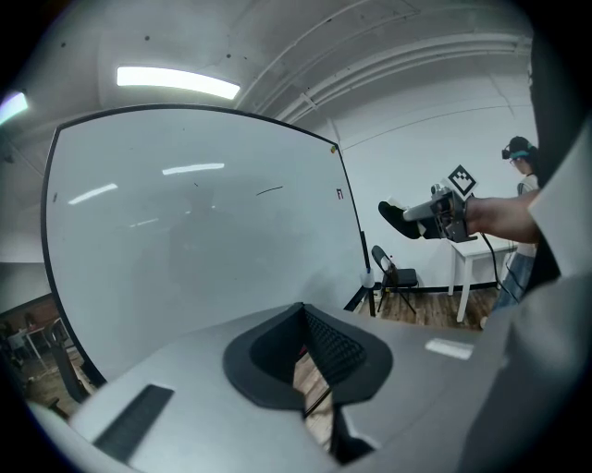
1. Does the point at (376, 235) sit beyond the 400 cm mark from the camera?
no
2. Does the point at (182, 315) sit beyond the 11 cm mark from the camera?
yes
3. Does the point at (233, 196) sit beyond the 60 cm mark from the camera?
no
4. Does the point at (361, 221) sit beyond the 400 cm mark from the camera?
no
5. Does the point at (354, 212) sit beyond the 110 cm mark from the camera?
no
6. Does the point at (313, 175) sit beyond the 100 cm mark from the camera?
no
